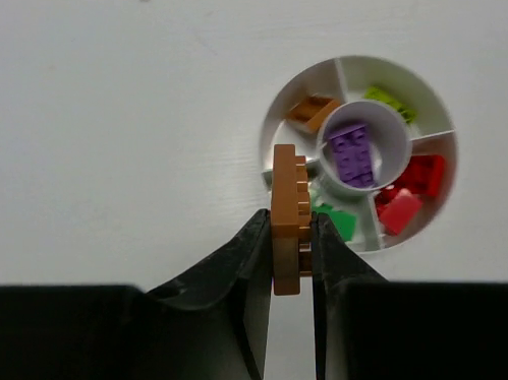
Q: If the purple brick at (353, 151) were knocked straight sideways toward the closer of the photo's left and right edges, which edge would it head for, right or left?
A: right
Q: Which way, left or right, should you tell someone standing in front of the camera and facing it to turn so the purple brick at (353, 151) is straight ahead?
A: left
